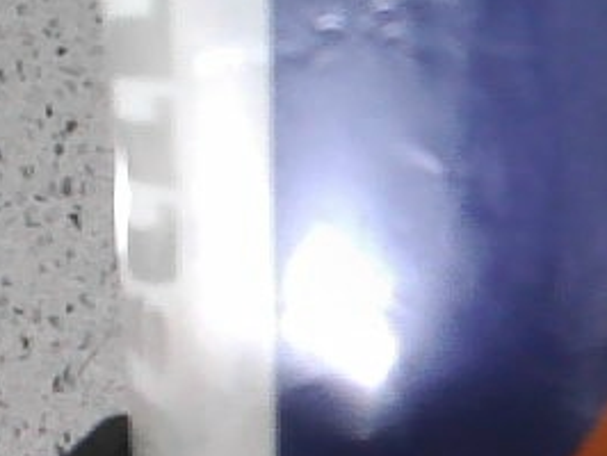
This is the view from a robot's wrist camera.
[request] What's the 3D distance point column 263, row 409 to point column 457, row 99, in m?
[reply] Approximately 0.029 meters
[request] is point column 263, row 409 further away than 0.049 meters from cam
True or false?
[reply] True
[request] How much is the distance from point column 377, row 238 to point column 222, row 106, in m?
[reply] Approximately 0.015 meters
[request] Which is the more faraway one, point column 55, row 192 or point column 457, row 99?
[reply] Point column 55, row 192
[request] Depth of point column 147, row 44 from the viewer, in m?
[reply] Approximately 0.086 meters
